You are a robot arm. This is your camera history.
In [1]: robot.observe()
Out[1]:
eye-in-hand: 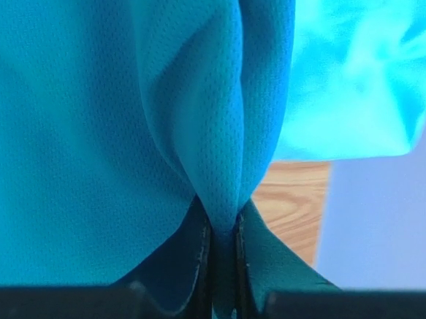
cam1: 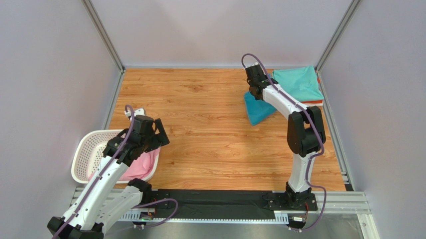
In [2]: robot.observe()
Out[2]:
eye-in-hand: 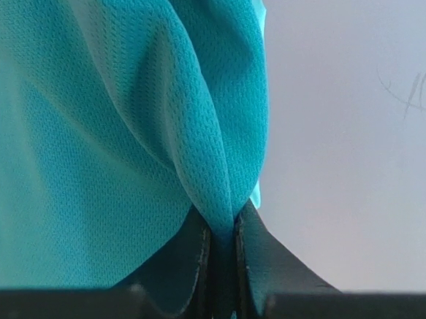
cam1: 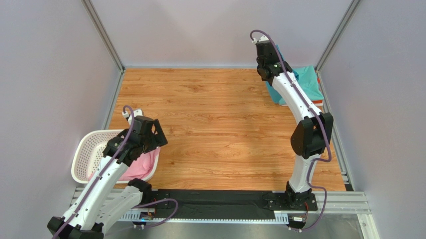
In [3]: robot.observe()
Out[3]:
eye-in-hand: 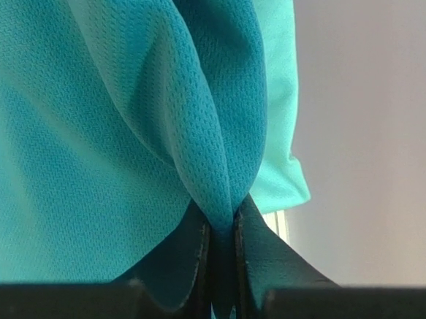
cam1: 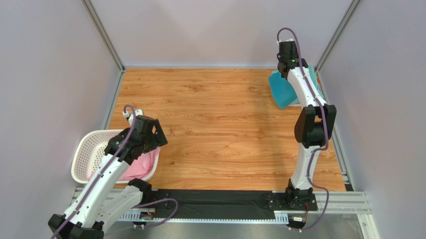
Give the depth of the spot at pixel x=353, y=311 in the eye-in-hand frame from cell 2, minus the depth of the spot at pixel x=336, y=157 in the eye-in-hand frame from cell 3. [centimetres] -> -39.1 centimeters.
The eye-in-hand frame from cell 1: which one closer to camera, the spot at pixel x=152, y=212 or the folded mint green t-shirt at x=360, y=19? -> The spot at pixel x=152, y=212.
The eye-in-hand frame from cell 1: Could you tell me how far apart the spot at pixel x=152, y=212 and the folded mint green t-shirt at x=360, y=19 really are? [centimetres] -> Around 19.5 centimeters.
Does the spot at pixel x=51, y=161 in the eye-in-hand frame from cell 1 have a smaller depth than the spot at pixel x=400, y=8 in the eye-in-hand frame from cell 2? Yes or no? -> Yes.
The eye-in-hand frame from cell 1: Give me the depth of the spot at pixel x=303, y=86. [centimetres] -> Around 27.6 centimeters.
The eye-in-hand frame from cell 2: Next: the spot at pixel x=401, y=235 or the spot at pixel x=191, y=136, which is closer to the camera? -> The spot at pixel x=191, y=136.
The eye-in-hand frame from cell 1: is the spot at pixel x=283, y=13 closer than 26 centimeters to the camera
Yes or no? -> Yes.
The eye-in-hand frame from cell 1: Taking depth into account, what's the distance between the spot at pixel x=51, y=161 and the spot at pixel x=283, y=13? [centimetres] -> Around 9.7 centimeters.
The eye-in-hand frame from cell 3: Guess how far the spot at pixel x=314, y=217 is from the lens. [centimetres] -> Around 45.8 centimeters.
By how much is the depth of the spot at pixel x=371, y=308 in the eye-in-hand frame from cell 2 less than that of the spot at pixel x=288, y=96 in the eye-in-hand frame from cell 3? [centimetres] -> 25.2 centimeters.
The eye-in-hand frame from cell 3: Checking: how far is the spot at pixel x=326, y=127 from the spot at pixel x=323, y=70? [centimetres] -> Around 5.2 centimeters.
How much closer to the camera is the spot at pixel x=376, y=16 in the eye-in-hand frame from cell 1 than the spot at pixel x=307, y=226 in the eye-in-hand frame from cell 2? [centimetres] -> 23.8 centimeters.
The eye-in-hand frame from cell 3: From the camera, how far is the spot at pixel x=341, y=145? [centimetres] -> Around 41.7 centimeters.
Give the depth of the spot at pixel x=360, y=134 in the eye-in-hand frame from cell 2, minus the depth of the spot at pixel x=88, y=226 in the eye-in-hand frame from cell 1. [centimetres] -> 30.8 centimeters.
